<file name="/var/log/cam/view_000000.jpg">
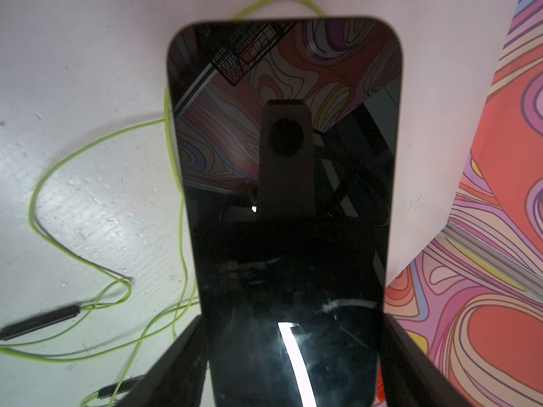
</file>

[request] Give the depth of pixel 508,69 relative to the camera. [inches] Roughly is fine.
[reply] 13 in
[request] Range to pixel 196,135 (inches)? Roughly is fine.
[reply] 3 in
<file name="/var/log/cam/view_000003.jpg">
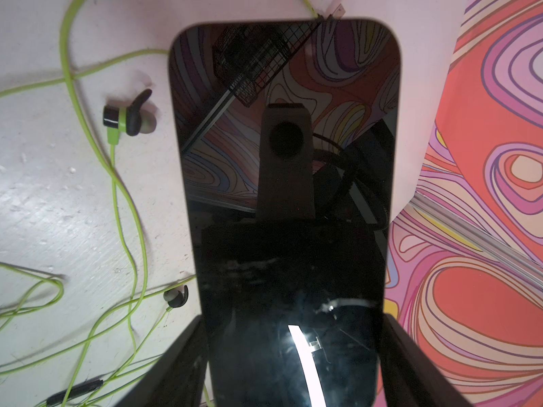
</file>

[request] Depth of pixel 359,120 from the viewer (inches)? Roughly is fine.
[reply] 3 in
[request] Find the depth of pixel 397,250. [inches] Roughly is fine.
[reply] 27 in
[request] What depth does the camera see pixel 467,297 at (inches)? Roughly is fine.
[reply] 22 in
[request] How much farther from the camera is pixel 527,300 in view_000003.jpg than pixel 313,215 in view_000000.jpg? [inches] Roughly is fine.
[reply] 17 in
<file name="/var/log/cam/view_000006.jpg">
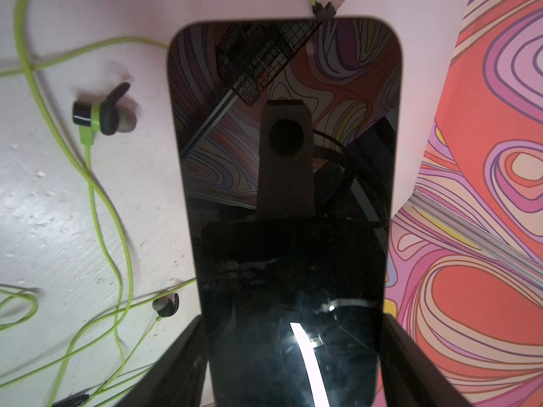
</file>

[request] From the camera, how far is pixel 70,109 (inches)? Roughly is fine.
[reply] 4 in
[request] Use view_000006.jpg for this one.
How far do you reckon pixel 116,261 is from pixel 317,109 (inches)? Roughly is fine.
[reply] 7 in
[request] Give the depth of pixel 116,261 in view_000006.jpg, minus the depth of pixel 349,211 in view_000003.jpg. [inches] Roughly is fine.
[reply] 4 in
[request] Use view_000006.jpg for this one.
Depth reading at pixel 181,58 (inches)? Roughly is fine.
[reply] 3 in
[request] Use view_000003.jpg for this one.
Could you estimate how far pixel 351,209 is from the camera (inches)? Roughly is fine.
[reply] 3 in
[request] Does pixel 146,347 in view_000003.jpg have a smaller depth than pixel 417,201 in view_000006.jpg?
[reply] yes
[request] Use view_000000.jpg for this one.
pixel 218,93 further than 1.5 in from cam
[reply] yes
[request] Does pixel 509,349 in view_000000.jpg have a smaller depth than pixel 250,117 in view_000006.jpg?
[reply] no
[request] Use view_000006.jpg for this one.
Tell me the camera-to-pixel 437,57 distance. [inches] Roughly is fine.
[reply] 12 in
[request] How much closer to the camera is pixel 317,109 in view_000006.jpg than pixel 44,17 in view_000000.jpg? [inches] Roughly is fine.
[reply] 1 in
